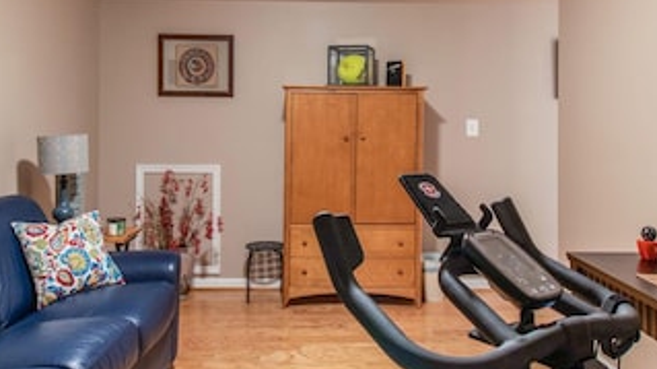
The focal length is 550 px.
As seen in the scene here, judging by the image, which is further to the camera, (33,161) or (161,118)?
(161,118)

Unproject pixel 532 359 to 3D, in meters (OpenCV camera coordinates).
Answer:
(0.28, 0.24, 0.77)

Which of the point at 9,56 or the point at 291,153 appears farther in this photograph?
the point at 291,153

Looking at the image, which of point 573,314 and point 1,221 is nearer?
point 573,314

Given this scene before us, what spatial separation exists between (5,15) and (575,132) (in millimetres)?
3310

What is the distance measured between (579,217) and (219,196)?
8.94 ft

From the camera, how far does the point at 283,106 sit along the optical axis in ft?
14.8

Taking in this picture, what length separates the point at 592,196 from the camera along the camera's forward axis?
9.52ft

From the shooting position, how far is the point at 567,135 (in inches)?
124

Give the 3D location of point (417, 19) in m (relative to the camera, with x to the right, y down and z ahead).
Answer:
(0.72, -1.35, 4.41)

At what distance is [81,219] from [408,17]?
291 cm

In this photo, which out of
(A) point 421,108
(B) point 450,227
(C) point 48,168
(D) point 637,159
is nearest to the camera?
(B) point 450,227

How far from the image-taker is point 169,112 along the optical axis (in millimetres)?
4523

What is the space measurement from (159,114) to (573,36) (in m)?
3.14

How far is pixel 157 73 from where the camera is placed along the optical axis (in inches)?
177

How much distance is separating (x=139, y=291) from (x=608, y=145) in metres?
2.39

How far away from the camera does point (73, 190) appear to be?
3.30 m

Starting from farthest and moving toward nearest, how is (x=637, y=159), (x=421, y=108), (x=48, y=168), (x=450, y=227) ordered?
(x=421, y=108) → (x=48, y=168) → (x=637, y=159) → (x=450, y=227)

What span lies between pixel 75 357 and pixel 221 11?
3.19 meters

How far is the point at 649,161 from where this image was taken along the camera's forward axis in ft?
7.86

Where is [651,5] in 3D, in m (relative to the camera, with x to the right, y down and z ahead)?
(1.40, -0.78, 2.31)

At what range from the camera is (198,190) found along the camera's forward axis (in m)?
4.55

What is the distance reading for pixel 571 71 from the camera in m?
3.08
